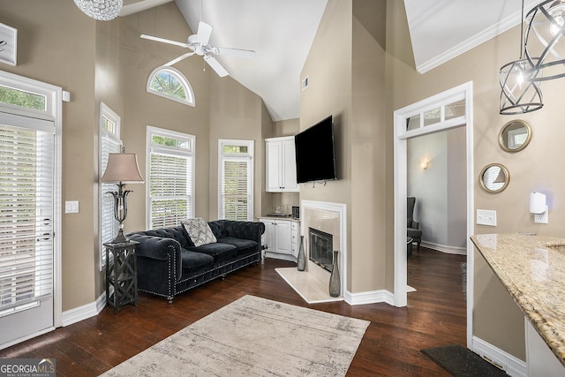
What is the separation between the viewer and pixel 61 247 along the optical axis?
9.57ft

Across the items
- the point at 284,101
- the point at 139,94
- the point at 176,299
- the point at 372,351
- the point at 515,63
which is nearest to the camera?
the point at 515,63

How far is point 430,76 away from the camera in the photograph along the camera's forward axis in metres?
2.99

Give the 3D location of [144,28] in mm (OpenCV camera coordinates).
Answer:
(-2208, -2554, 4684)

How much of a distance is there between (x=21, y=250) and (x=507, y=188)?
4.14 meters

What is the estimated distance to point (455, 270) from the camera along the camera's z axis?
5.00 meters

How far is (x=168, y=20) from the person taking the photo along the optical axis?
5.14m

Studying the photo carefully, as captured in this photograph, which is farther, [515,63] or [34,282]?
[34,282]

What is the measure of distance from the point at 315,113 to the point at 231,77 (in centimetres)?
239

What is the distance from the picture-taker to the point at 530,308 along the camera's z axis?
0.77 meters

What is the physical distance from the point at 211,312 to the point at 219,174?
3220 mm

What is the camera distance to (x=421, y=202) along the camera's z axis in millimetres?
7125

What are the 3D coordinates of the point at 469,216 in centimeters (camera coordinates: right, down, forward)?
(164, 25, 257)

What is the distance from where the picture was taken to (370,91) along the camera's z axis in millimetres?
3570

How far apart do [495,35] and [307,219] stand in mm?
3377

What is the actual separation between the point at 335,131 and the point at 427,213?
168 inches

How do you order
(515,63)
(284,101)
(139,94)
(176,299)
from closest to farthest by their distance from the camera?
(515,63) → (176,299) → (139,94) → (284,101)

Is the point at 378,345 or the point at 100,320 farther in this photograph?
the point at 100,320

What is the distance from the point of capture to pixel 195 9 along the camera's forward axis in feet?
16.8

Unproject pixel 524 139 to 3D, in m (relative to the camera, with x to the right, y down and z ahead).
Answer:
(1.78, -0.36, 2.15)

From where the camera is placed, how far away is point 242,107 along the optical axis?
6137mm

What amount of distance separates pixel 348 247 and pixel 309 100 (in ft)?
8.28

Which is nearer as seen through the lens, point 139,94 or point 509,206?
point 509,206
